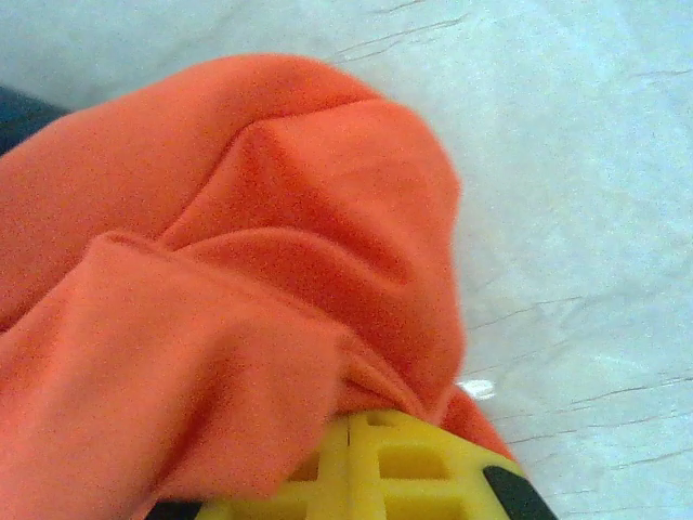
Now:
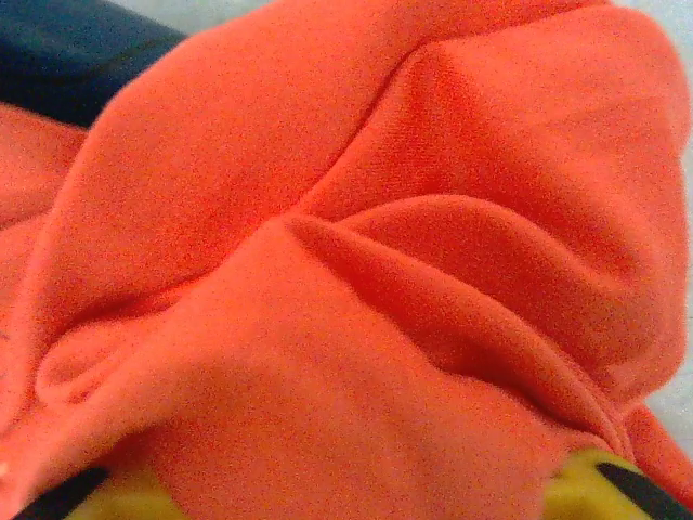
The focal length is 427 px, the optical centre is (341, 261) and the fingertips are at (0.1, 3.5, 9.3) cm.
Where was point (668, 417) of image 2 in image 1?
[480, 403]
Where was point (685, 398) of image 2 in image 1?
[490, 386]
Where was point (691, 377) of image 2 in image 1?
[492, 370]
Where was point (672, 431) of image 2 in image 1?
[484, 414]
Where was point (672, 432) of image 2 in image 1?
[484, 415]
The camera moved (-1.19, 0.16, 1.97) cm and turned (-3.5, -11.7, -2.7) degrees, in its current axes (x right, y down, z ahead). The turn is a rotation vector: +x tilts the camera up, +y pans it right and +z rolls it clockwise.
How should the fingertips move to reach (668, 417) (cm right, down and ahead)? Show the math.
Match in image 1: (480, 403)
Lens distortion: small
With the camera's turn undone = (480, 403) rotated by (3.5, 11.7, 2.7) degrees = (574, 395)
Disparity in x = 574 − 668 = -94 px
Pixels from centre = 574 − 341 = 233 px
Depth = (focal length × move right − pixels from centre × move ahead) ÷ disparity = (427 × (-1.19) − 233 × 1.97) ÷ (-94) = (-508.13 − 459.01) ÷ (-94) = -967.14 ÷ (-94) = 10.3 cm
Right of the camera = (x − centre x) × depth ÷ focal length = (668 − 341) × 10.3 ÷ 427 = 7.9 cm
Down from the camera = (y − centre y) × depth ÷ focal length = (417 − 261) × 10.3 ÷ 427 = 3.8 cm
Offset = (right, down, depth) − fingertips = (7.9, 3.8, 10.3) − (0.1, 3.5, 9.3) = (7.8, 0.3, 1.0) cm
Would closing now pinch that exact spot? no
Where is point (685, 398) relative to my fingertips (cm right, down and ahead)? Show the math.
Match in image 1: (490, 386)
Lens distortion: small
With the camera's turn undone = (490, 386) rotated by (3.5, 11.7, 2.7) degrees = (587, 378)
Disparity in x = 587 − 685 = -98 px
Pixels from centre = 587 − 341 = 246 px
Depth = (focal length × move right − pixels from centre × move ahead) ÷ disparity = (427 × (-1.19) − 246 × 1.97) ÷ (-98) = (-508.13 − 484.62) ÷ (-98) = -992.75 ÷ (-98) = 10.1 cm
Right of the camera ≈ 8.3 cm
Down from the camera ≈ 3.3 cm
Offset = (right, down, depth) − fingertips = (8.3, 3.3, 10.1) − (0.1, 3.5, 9.3) = (8.2, -0.2, 0.8) cm
Would closing now pinch that exact spot? no
